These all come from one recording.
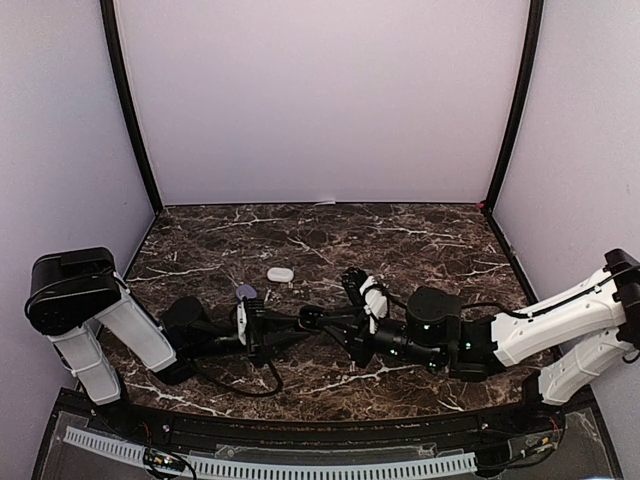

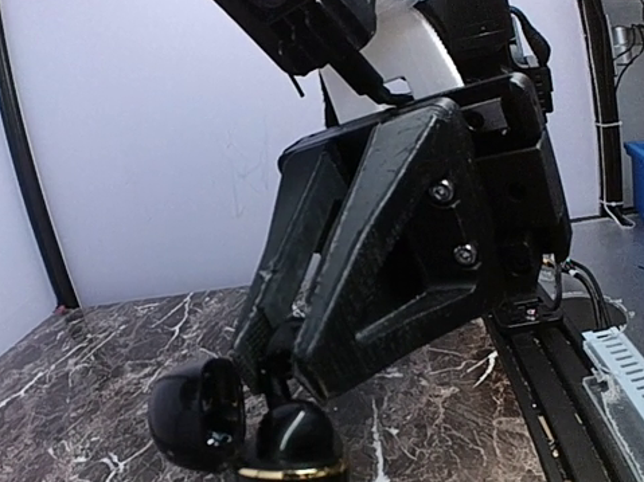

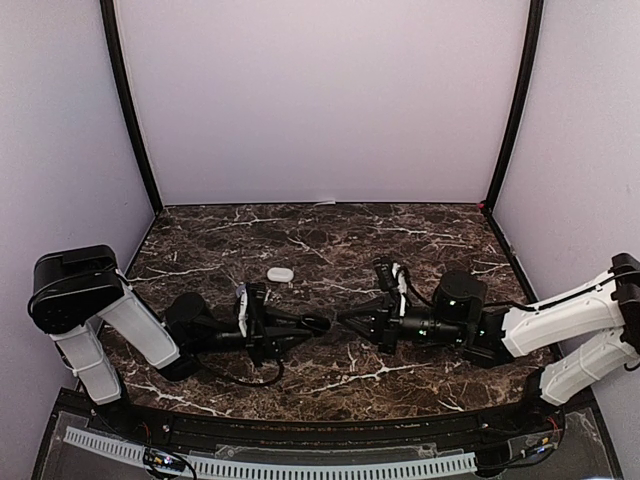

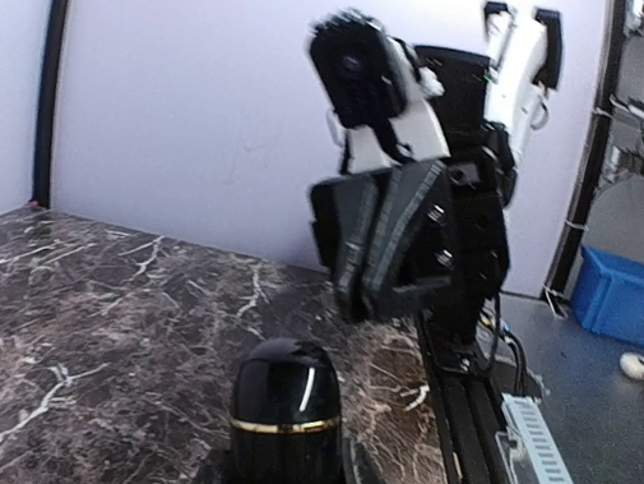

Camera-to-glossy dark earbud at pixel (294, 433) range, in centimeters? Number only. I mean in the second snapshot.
7.6
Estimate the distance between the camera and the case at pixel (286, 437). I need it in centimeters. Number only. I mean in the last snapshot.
7.0
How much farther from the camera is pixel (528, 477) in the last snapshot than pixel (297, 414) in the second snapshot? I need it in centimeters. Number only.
23.5
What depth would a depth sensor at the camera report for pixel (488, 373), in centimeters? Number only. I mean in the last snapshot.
45.2
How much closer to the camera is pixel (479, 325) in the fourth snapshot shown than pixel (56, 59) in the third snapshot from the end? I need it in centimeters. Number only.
11.7
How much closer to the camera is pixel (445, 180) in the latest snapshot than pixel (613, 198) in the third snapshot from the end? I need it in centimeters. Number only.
47.0
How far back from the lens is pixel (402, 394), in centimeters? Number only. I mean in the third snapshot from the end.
37.5
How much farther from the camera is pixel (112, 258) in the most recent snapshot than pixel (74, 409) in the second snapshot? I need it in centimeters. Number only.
14.7
